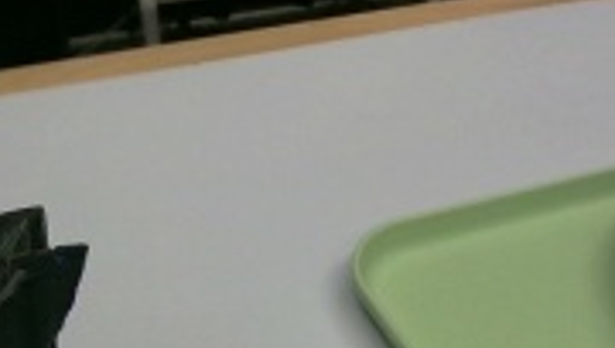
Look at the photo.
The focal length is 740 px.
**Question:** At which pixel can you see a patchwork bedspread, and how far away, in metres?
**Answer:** I can't tell, because I don't see any patchwork bedspread.

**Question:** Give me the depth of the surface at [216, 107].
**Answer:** Approximately 0.434 meters.

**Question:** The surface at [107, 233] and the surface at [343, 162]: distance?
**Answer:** roughly 0.123 meters

